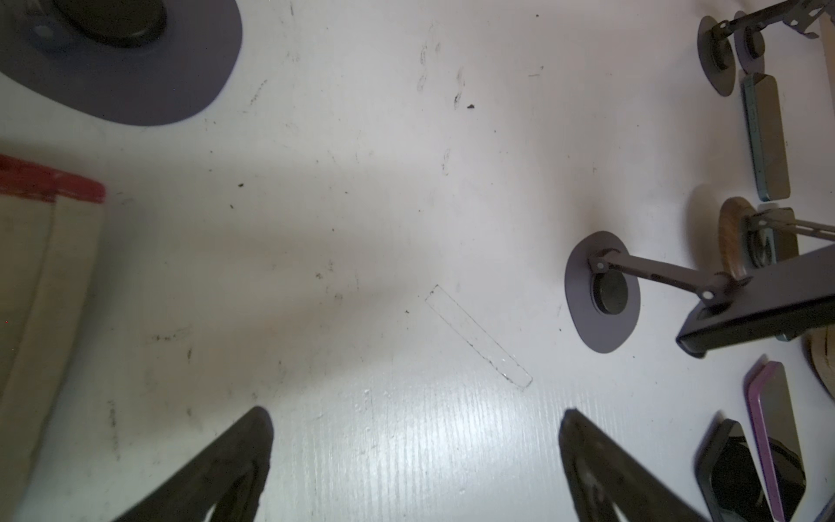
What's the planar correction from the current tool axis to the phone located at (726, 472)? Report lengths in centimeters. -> 28.4cm to the right and 19.0cm down.
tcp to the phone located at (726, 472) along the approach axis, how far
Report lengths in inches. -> 3.5in.
